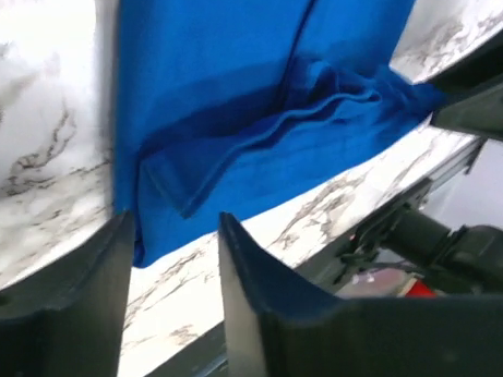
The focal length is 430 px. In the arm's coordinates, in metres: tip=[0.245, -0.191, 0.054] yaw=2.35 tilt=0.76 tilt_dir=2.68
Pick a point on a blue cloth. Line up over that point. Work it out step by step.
Blue cloth: at (264, 9)
Spot straight below the gripper: (115, 172)
Offset right in the picture ~ 0.079 m
Offset up in the picture ~ 0.050 m
Picture right, in the arm's axes = (cos(yaw), sin(yaw)) = (cos(2.35), sin(2.35)) = (-0.703, 0.711)
Picture up, in the arm's axes = (-sin(yaw), cos(yaw)) = (-0.711, -0.703)
Move = offset right * picture right + offset up * picture up = 0.079 * (-0.703, 0.711) + 0.050 * (-0.711, -0.703) = (-0.091, 0.021) m
Target = tip + move = (0.245, -0.191) + (-0.091, 0.021) = (0.154, -0.170) m
Distance to move = sqrt((-0.091)**2 + 0.021**2) = 0.093 m
Lined up before moving (within 0.02 m)? 0.093 >= 0.02, so no
